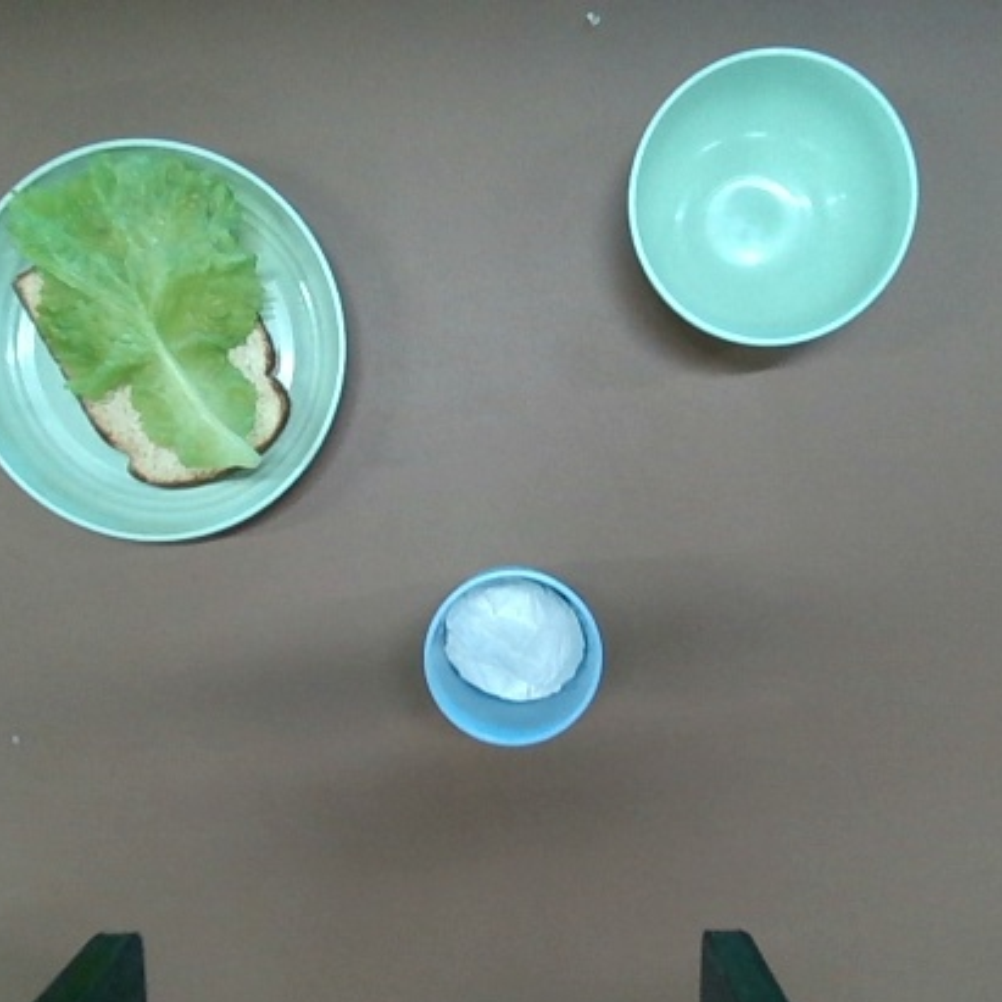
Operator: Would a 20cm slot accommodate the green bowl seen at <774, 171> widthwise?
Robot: Yes.
